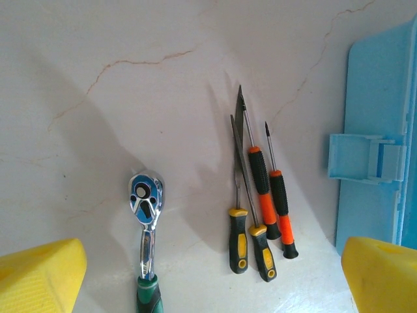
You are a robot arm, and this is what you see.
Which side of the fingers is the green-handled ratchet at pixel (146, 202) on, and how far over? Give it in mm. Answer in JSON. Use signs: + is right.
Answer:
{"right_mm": -51}
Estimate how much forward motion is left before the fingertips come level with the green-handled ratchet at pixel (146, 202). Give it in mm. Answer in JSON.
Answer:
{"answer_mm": 94}
